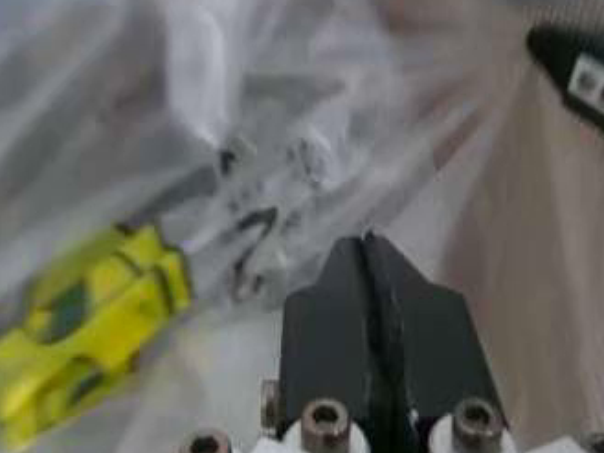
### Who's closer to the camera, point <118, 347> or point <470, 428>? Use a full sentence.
Measured from the camera, the closer of point <118, 347> and point <470, 428> is point <470, 428>.

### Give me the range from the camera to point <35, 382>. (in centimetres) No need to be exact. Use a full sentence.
The camera is separated from point <35, 382> by 16 cm.

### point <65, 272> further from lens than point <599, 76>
no

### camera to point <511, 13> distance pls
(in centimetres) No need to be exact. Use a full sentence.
From the lens, point <511, 13> is about 22 cm away.

